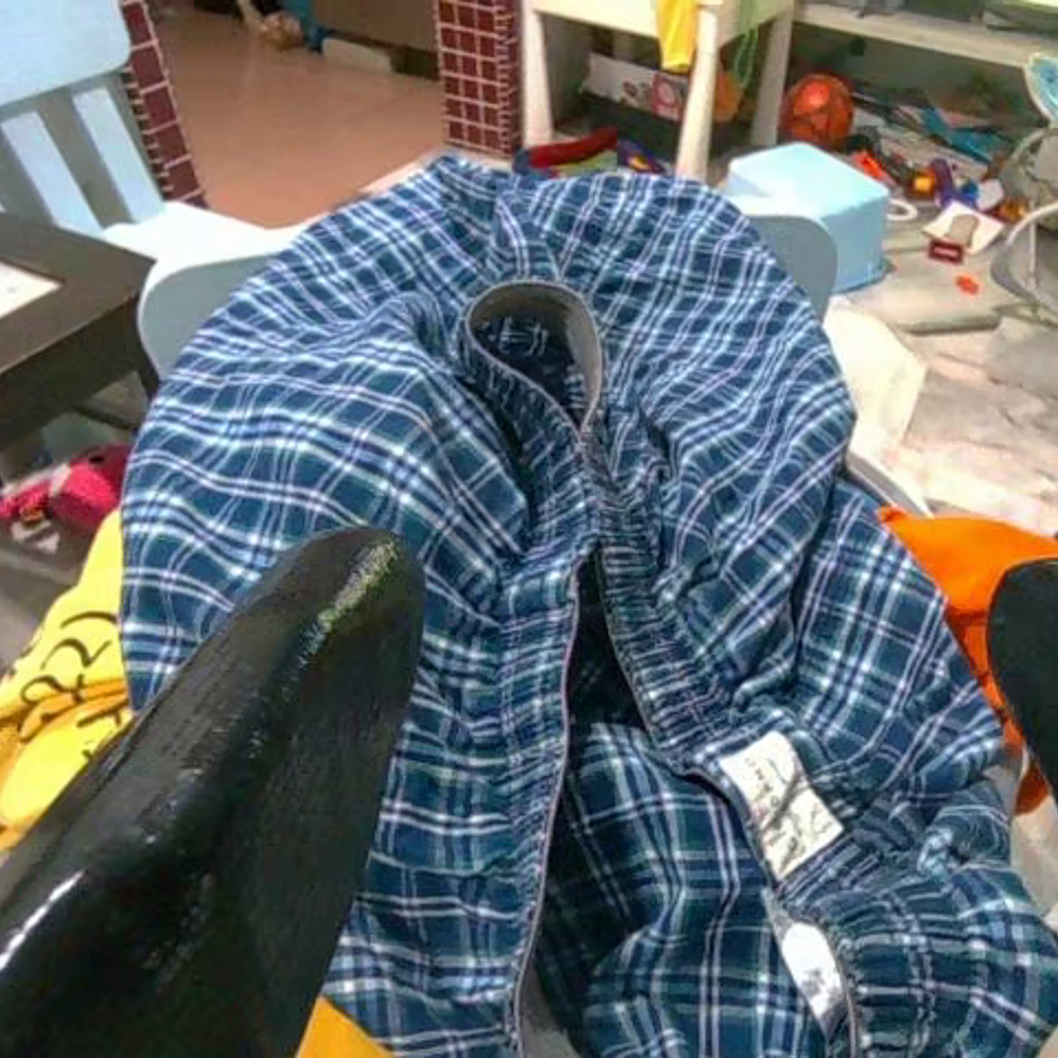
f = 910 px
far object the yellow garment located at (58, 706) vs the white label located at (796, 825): The yellow garment.
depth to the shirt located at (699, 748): 266 millimetres.
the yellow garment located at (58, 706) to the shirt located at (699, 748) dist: 210 millimetres.
